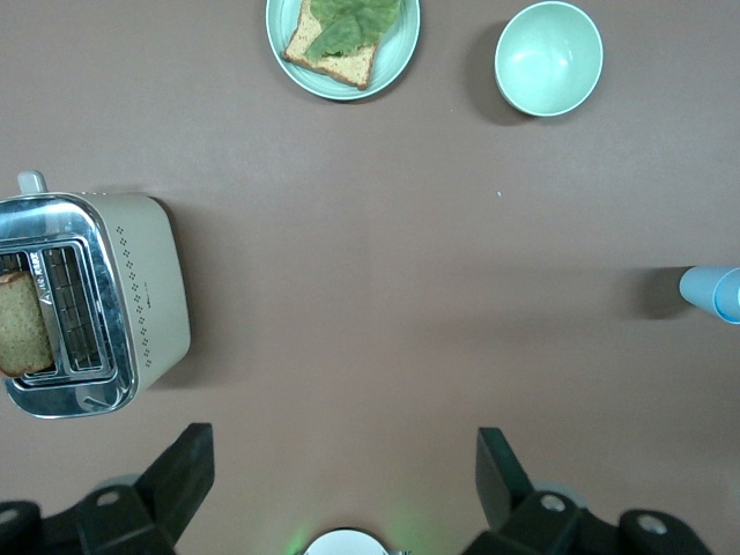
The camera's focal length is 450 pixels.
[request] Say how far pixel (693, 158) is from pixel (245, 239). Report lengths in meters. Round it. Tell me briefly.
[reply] Taking depth into account, pixel (693, 158) and pixel (245, 239) are 0.64 m apart.
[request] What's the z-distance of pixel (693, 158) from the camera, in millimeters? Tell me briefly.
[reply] The z-distance from the camera to pixel (693, 158) is 625 mm.
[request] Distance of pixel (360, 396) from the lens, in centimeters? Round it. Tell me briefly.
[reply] The camera sees pixel (360, 396) at a depth of 69 cm.
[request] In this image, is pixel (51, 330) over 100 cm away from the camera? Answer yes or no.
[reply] no
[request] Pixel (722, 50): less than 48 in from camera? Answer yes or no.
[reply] yes
